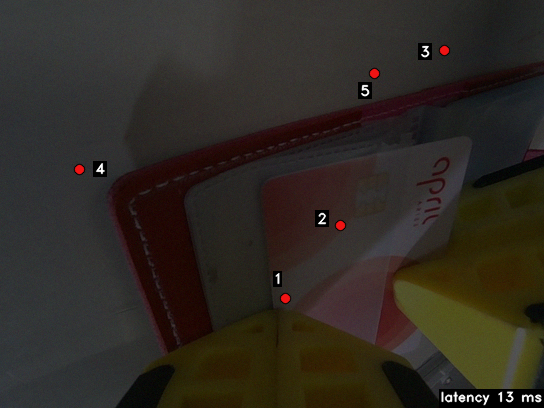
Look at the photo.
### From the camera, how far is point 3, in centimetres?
8.9

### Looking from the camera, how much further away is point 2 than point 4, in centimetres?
3.1

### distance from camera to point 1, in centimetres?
9.0

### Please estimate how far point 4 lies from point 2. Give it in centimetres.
5.8

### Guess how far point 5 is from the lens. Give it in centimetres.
7.8

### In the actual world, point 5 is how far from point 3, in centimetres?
2.6

